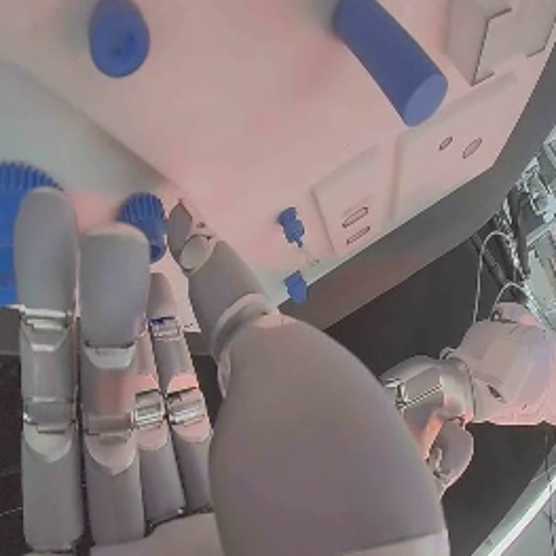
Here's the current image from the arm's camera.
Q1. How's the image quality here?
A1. It's a bit soft and washed out, with a pinkish tint.

Q2. What depth does the camera see the blue round peg at pixel (121, 36) at?
A2. 54 millimetres

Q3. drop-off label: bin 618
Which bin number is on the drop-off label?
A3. Bin 618

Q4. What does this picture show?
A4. A grey robotic hand is reaching toward a pale board fitted with blue pegs, gears and other small parts, with what looks like another robot hand at the right.

Q5. From where this photo was taken, how far away is the spot at (337, 235)?
A5. 247 millimetres

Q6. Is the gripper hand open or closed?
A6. Open, fingers mostly extended

